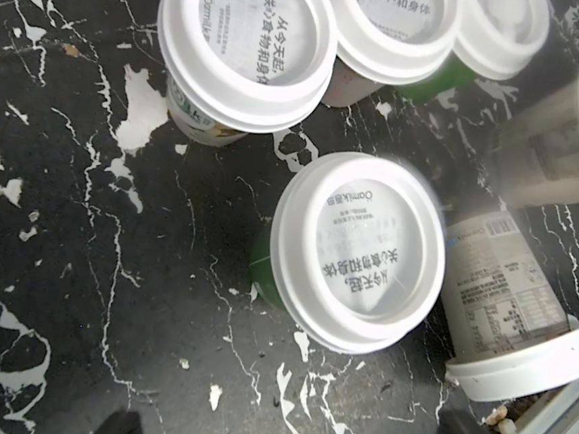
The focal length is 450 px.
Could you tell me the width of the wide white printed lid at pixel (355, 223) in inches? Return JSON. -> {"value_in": 2.7}
